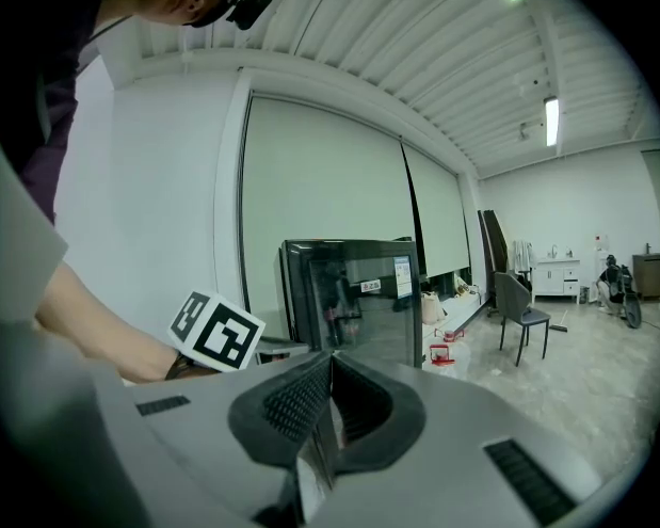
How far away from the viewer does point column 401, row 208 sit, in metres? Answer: 1.64
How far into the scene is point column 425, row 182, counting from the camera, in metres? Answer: 1.95
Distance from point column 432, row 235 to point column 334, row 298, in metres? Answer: 2.07
